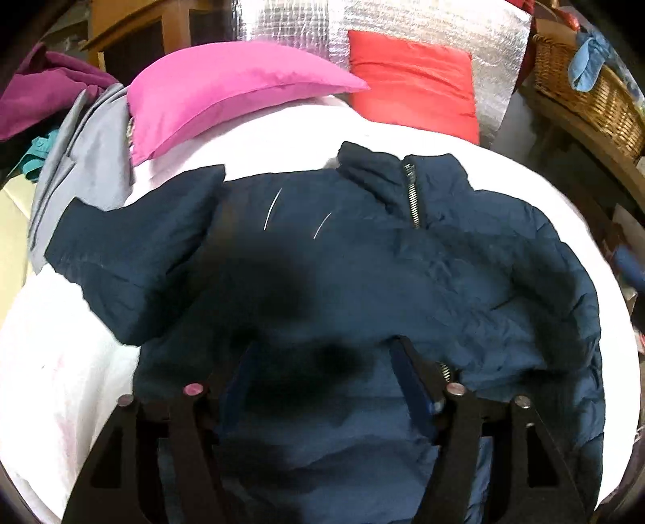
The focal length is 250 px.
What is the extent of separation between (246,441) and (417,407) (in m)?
0.111

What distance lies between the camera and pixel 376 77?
479 millimetres

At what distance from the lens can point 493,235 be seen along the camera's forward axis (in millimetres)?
229

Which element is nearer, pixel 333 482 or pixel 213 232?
pixel 333 482

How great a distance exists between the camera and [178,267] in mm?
167

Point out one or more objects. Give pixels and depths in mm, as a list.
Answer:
- navy jacket [464, 262]: 206 mm

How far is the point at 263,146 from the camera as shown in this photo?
34.0 centimetres

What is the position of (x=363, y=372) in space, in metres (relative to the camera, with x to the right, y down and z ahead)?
(0.028, 0.065, 0.158)

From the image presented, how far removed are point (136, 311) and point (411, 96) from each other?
2.259ft

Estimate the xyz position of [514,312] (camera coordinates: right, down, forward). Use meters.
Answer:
(0.178, 0.033, 0.176)

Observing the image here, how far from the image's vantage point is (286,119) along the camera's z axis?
0.340m

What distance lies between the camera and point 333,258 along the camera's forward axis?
0.213m

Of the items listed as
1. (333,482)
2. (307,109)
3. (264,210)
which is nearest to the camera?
(333,482)

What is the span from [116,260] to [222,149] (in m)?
0.264

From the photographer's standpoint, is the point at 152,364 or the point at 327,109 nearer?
the point at 152,364

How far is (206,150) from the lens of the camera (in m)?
0.331

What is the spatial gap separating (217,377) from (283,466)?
8.9 centimetres

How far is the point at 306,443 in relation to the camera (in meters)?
0.128
